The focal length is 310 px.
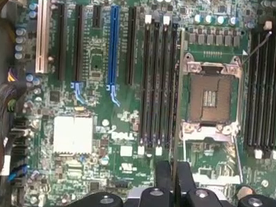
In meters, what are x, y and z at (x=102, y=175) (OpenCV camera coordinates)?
(-0.042, 0.084, 0.370)

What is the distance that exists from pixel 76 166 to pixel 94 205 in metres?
0.277

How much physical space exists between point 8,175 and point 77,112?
0.099 m

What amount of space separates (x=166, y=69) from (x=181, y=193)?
0.247 m

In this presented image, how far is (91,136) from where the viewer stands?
1.195 feet

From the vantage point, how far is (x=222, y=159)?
367mm

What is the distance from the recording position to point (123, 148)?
36.7cm

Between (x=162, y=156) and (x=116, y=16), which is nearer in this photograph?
(x=116, y=16)

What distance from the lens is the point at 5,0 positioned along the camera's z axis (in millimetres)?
287

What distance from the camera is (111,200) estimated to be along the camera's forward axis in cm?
10.5

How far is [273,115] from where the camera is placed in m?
0.359

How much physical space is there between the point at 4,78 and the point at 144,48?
0.532 feet

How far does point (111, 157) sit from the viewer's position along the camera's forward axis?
36.9 centimetres

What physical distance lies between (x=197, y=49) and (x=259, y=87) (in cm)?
8.6

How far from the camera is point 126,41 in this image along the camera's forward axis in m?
0.353

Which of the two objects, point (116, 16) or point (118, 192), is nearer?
point (116, 16)

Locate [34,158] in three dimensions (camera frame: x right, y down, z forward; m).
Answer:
(-0.122, 0.065, 0.370)

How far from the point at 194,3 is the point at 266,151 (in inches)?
7.43

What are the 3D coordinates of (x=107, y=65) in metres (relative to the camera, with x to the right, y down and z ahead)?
(-0.034, -0.044, 0.353)

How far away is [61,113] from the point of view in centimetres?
36.5
